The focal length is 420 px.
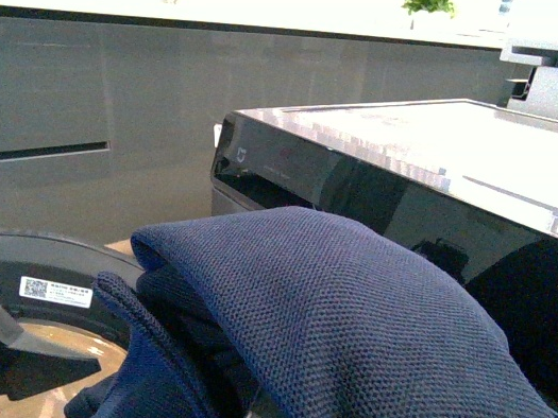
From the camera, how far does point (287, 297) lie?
7.2cm

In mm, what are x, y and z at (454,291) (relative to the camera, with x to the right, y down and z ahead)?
(36, 17, 86)

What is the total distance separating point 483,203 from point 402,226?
0.194ft

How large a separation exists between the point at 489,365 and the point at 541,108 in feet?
2.582

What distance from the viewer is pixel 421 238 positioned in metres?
0.301

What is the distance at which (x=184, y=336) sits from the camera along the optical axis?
0.097 m

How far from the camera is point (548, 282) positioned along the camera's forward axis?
0.240 metres

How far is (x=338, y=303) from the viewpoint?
0.230 ft

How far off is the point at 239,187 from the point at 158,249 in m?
0.382

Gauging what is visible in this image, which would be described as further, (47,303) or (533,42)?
(533,42)

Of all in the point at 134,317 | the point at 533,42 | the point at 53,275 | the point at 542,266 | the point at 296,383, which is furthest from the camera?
the point at 533,42

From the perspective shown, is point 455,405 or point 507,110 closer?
point 455,405

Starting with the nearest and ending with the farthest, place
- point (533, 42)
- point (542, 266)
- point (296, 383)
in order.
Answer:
point (296, 383) < point (542, 266) < point (533, 42)

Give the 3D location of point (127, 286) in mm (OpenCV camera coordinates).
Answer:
(-36, 18, 98)

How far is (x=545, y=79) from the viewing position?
709mm

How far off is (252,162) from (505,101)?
55.1 centimetres

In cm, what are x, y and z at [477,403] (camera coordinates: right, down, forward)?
(3.2, 3.1, 6.6)

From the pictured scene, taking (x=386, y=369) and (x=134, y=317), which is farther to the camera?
(x=134, y=317)

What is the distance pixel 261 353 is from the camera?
0.066 meters

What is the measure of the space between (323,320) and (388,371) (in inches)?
0.49

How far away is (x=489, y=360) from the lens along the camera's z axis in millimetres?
75

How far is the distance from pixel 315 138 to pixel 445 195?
0.143 m

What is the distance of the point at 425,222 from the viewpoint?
0.298 metres
